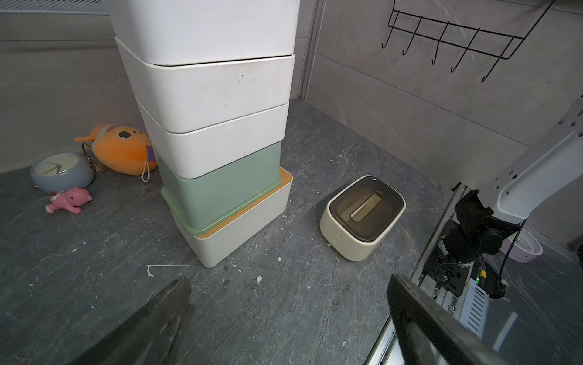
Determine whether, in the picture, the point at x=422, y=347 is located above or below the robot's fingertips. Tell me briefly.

In the picture, the point at x=422, y=347 is below the robot's fingertips.

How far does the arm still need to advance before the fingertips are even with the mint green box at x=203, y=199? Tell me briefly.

17.4 cm.

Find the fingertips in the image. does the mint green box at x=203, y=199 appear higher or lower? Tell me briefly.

The mint green box at x=203, y=199 is higher in the image.

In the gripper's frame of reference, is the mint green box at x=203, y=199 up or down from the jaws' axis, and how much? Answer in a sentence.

It's 6.7 cm down in the gripper's frame.

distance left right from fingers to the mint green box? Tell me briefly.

About 12.0 cm to the left, I think.

